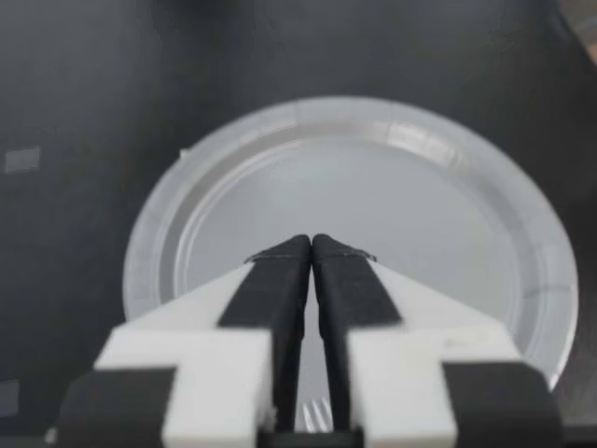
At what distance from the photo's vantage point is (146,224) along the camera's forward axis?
1.148ft

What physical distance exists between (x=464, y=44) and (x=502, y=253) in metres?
0.193

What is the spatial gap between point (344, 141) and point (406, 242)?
0.086 m

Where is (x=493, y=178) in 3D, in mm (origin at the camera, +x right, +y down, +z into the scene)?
(111, -26, 375)

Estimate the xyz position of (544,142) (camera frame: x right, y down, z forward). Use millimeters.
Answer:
(157, -54, 410)

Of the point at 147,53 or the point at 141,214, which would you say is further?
the point at 147,53

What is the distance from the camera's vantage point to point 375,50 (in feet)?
1.504

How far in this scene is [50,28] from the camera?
0.465m

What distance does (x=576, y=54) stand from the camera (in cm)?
46.1

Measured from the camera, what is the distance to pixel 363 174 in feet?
1.277

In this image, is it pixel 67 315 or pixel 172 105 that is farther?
pixel 172 105

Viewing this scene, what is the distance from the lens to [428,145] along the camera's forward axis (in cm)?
39.5

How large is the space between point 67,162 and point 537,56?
352mm

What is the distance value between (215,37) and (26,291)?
23.7cm

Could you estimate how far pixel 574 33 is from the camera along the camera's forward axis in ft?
1.563

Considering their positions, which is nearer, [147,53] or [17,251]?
[17,251]

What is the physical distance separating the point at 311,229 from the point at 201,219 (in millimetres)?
67

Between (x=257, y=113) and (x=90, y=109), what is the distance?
12.0 centimetres

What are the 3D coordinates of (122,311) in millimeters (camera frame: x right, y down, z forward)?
(-109, 51, 335)

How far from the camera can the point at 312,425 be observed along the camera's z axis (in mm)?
304

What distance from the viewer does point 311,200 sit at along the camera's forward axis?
1.237 ft
